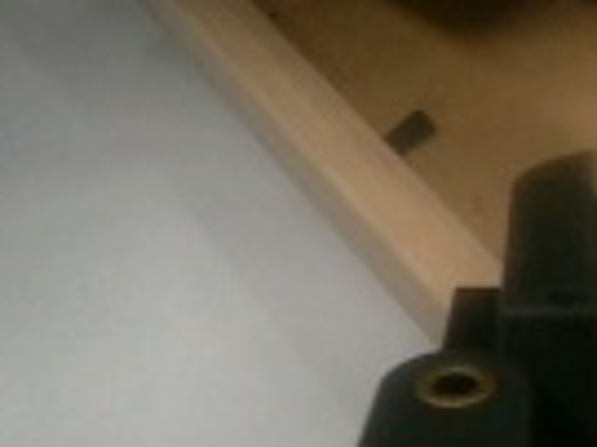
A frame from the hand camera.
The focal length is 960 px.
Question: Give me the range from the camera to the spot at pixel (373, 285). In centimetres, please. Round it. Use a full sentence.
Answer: Seen from the camera, the spot at pixel (373, 285) lies at a depth of 15 centimetres.

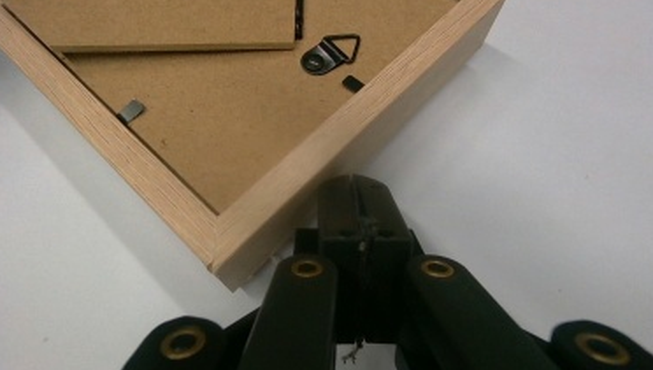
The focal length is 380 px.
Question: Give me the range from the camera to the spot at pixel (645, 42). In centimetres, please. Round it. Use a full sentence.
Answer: Seen from the camera, the spot at pixel (645, 42) lies at a depth of 16 centimetres.

